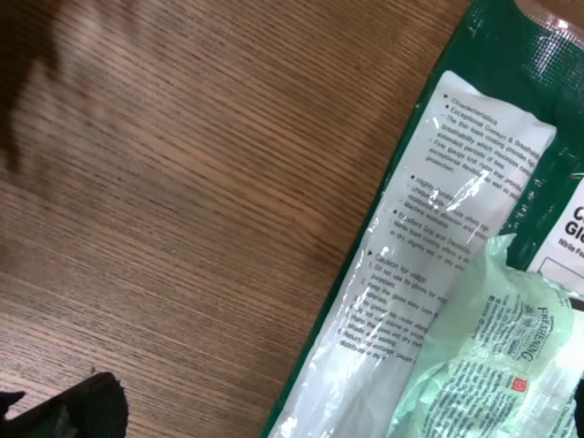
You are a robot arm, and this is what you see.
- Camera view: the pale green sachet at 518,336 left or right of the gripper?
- Right.
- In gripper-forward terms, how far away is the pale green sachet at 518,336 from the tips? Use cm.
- 4.9 centimetres.
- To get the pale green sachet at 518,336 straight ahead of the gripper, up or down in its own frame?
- Down.
